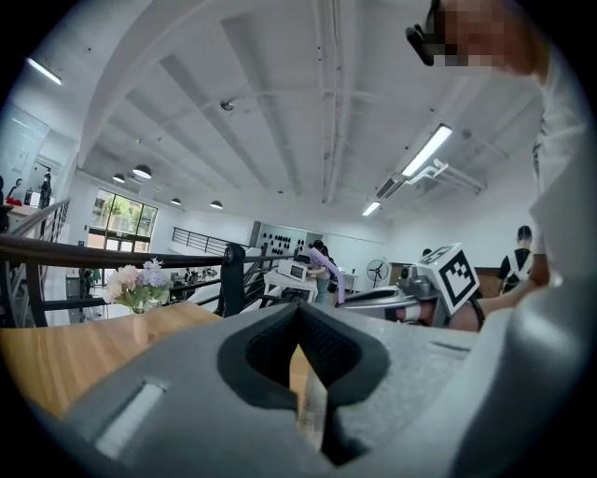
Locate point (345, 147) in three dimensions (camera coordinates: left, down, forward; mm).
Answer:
(-1038, -1953, 2687)

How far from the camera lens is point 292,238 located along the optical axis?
19.742 feet

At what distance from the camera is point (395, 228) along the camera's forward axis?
16.745ft

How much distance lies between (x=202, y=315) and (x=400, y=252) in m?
5.840

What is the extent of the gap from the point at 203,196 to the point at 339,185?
21.213ft

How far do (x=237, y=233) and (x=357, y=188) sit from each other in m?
5.165

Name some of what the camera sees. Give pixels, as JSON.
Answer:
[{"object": "straw", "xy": [337, 273]}]

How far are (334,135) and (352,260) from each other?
15.113 ft

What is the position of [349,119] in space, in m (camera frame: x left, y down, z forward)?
(-0.901, -2.047, 1.975)

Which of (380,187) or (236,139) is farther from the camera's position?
(380,187)

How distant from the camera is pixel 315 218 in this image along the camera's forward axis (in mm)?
5892

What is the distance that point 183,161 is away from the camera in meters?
4.188

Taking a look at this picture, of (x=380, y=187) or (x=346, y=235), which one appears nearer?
(x=380, y=187)

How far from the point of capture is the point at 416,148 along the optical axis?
192.8cm

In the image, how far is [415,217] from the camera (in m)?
3.986

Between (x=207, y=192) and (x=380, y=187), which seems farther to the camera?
(x=207, y=192)

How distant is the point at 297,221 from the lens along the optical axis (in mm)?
5930

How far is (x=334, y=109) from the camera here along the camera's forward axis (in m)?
1.682
